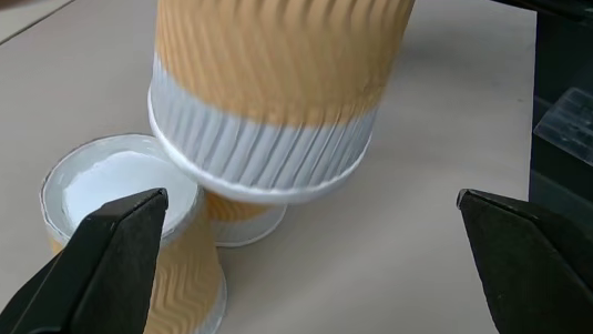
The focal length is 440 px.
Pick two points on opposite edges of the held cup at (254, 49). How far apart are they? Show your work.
True size: about 6.4 cm
Edge pixels: (156, 42), (394, 59)
Size in pixels = sqrt((394 - 156)^2 + (59 - 42)^2) = 239 px
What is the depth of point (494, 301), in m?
0.09
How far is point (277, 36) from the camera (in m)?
0.10
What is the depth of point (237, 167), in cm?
12.1
